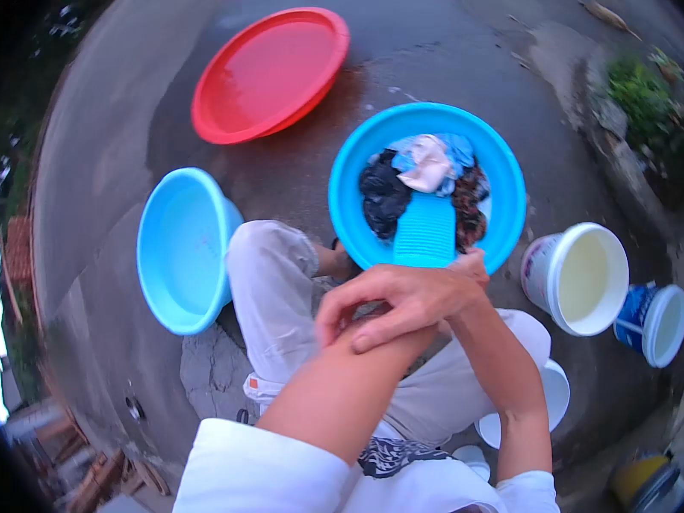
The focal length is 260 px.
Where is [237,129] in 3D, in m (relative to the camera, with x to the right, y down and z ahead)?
(-0.345, -0.406, 0.731)

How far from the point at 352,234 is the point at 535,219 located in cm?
56.9

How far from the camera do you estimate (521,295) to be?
656 millimetres

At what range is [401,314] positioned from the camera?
0.20m

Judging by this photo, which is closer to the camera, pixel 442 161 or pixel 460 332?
pixel 460 332

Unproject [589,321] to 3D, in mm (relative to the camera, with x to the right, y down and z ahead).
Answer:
(657, 178, 448)

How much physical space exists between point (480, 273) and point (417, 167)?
35.5 cm

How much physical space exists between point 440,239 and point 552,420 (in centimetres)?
58.7

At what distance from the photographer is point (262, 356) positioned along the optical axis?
0.41 metres

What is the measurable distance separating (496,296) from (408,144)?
522 mm

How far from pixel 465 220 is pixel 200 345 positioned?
1.08m

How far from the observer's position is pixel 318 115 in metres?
0.84

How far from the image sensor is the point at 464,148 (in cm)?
60.9

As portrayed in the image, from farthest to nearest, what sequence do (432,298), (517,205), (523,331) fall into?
(517,205)
(523,331)
(432,298)

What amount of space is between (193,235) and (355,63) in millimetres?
853

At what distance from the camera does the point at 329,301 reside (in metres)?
0.21

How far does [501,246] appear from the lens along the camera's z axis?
548 millimetres

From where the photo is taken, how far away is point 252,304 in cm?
39.3

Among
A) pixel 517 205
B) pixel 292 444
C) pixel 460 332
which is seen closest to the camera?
pixel 292 444

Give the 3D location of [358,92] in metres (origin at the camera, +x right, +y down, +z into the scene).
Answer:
(0.045, -0.567, 0.781)

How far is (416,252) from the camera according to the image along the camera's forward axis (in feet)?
2.07

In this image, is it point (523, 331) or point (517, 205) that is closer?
point (523, 331)
